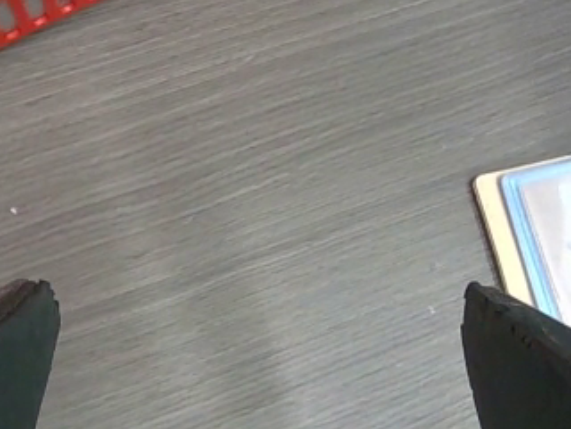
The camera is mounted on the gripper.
[request] Are the camera and the point at (546, 176) separated by more than 0.2 m?
[reply] Yes
[request] What depth would a depth sensor at the camera report for the point at (516, 265) in m? Just the number.
[reply] 0.355
[request] Out of the point at (4, 324) and the point at (109, 18), which one is the farther away?
[reply] point at (109, 18)
[request] Distance of the point at (184, 100) from the lens in m? Just the number.
[reply] 0.350
[request] dist the point at (184, 100) to the point at (546, 176) in m? Just the number.
[reply] 0.191
[request] Need depth of the point at (179, 63) from the camera. Give it in m. Just the number.
[reply] 0.354
[request] What depth would a depth sensor at the camera report for the point at (198, 315) in m? Just the number.
[reply] 0.331
